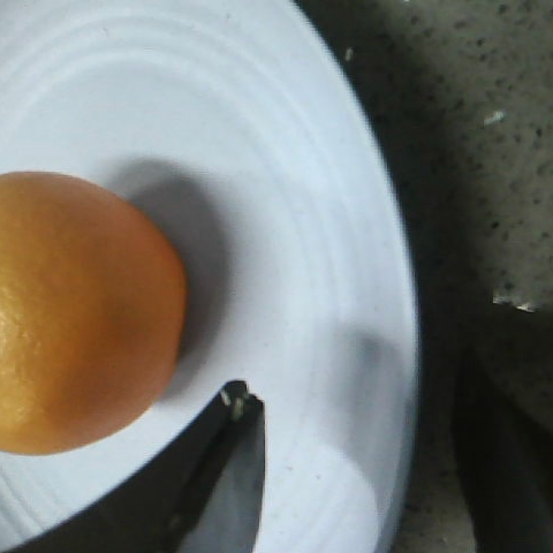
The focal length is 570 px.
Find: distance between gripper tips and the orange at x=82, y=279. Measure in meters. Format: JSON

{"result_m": 0.068}

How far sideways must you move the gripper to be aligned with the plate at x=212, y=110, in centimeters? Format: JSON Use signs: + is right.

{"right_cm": -4.0}

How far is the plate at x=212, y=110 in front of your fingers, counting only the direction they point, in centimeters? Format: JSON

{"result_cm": 6.8}

